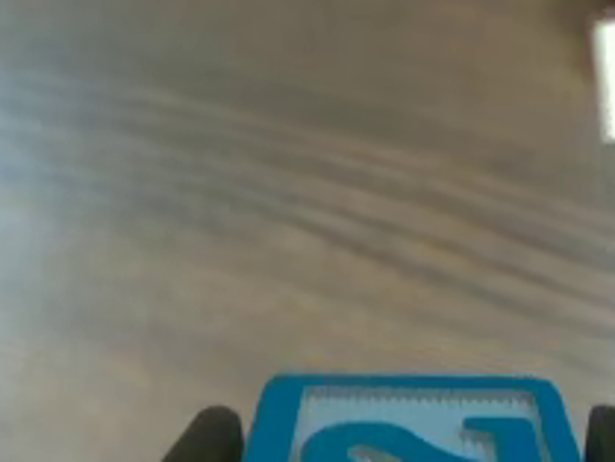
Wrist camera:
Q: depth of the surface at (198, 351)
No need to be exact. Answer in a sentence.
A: The scene depth at the surface at (198, 351) is 13 inches.
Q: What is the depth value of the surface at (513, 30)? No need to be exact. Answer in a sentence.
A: The surface at (513, 30) appears at a camera distance of 10 inches.
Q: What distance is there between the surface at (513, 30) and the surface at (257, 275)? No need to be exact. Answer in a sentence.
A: The actual distance between the surface at (513, 30) and the surface at (257, 275) is close to 4 inches.
